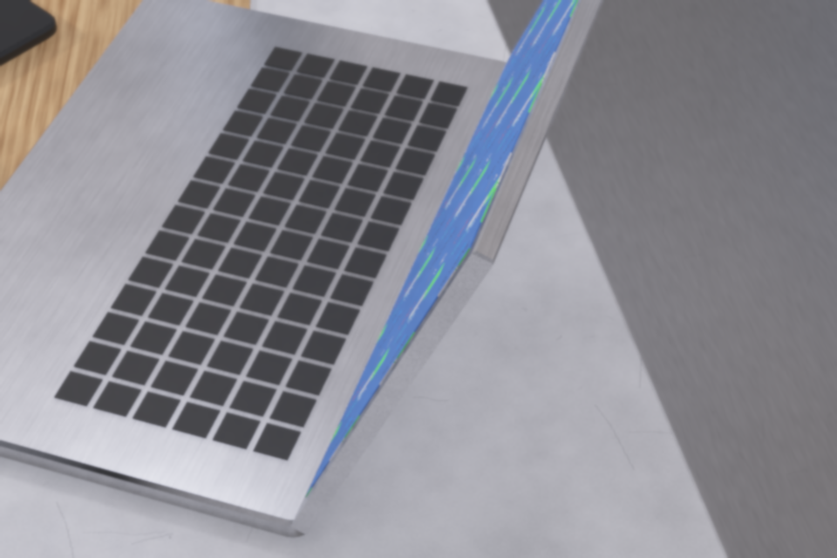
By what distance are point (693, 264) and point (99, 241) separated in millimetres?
1243

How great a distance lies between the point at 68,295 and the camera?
755mm

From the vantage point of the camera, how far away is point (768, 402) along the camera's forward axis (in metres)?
1.78

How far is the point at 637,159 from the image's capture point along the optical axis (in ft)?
6.74

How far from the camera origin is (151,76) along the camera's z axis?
0.87m

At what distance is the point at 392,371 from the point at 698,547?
18.0cm

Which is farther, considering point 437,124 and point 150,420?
point 437,124

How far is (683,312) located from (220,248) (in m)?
1.17

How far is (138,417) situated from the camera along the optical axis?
2.305ft

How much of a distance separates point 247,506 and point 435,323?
0.17 meters

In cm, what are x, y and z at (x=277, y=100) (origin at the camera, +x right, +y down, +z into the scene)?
(-7.5, -9.5, 85.3)

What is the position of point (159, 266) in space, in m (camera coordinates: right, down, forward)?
(-0.123, -0.006, 0.766)

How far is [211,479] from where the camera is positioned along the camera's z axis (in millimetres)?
681

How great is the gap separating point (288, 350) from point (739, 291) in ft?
4.08

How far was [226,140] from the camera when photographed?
82.9 cm

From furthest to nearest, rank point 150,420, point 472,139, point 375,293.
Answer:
point 472,139 > point 375,293 > point 150,420

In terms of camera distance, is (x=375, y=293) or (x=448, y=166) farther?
(x=448, y=166)

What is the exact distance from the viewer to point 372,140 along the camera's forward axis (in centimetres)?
82.9

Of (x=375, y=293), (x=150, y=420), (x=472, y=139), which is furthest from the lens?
(x=472, y=139)

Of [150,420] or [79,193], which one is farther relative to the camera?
[79,193]

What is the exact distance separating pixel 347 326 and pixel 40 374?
14.0 centimetres

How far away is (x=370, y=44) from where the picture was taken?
0.89m

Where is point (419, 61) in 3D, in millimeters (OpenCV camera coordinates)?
(1, -119, 876)
